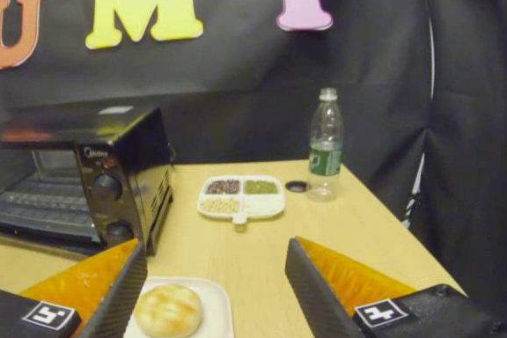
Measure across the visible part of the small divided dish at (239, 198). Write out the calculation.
Physical size ≈ 16.2 cm
Opposite edges: (198, 199), (284, 199)
Size in the image = 284 − 198 = 86 px
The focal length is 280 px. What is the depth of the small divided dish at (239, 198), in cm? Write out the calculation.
Distance from the camera = focal length × physical size ÷ size in the image = 280 × 16.2 ÷ 86 = 52.7 cm
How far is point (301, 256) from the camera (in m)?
0.121
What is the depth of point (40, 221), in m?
0.382
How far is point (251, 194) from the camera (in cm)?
52.7
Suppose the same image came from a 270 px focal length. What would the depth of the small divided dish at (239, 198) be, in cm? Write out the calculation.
Distance from the camera = focal length × physical size ÷ size in the image = 270 × 16.2 ÷ 86 = 50.9 cm
